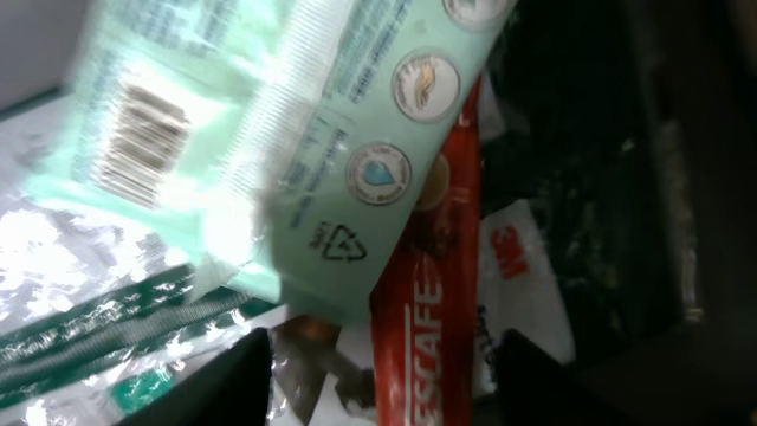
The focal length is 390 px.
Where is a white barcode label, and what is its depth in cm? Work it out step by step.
Pixel: (148, 135)
Endpoints: (110, 132), (175, 161)
Span in the image = √((175 − 110)² + (161 − 132)²) = 71 px
True span ≈ 1.4 cm
Distance from the camera = focal length × true span ÷ span in the image = 390 × 1.4 ÷ 71 = 7.7 cm
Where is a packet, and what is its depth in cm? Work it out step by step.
Pixel: (424, 294)
Endpoints: (393, 257), (475, 259)
Span in the image = √((475 − 393)² + (259 − 257)²) = 82 px
True span ≈ 2.1 cm
Distance from the camera = focal length × true span ÷ span in the image = 390 × 2.1 ÷ 82 = 10.0 cm
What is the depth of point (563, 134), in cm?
10.6
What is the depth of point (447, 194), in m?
0.089
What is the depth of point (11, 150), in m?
0.094
